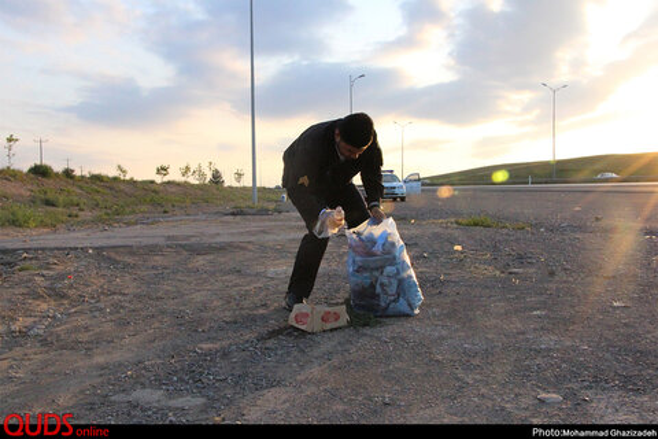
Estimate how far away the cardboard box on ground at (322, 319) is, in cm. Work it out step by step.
Opposite edges: (288, 317), (349, 320)
True size ≈ 39.7 cm
Size in pixels = √((349 − 288)² + (320 − 317)²) = 61 px
Focal length ≈ 510 px
Depth = focal length × true size ÷ size in pixels = 510 × 39.7 ÷ 61 = 331.9 cm
